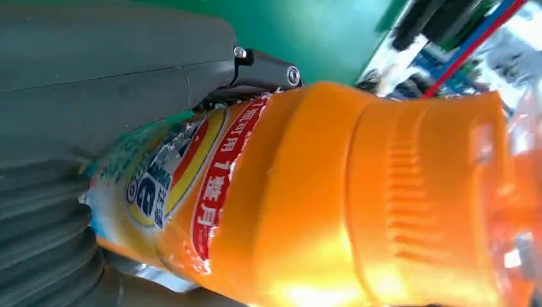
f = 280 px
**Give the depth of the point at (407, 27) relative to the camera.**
about 68.1 centimeters

